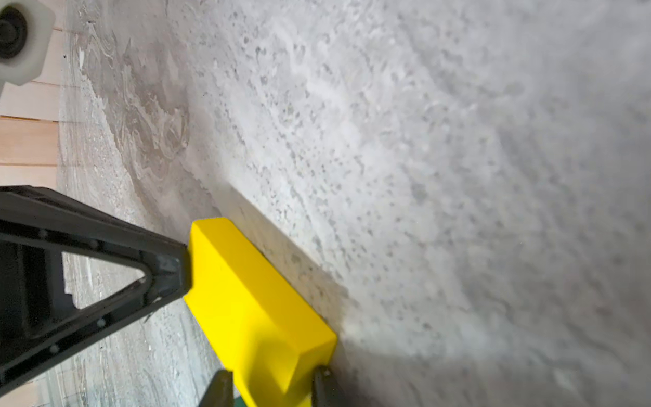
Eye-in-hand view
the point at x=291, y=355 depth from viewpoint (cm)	8.5
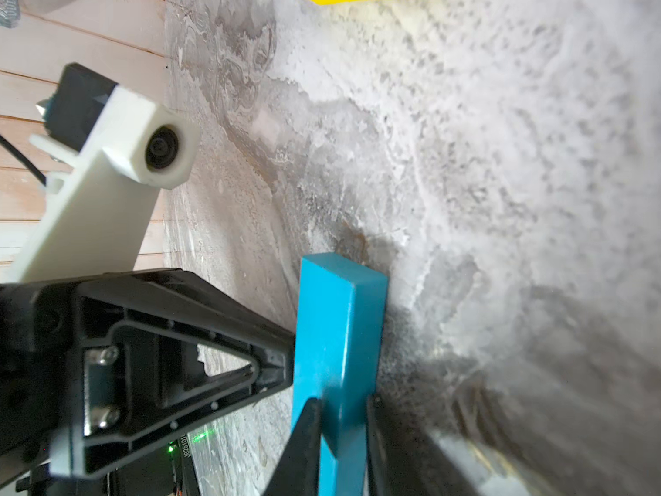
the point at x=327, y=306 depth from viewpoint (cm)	8.9
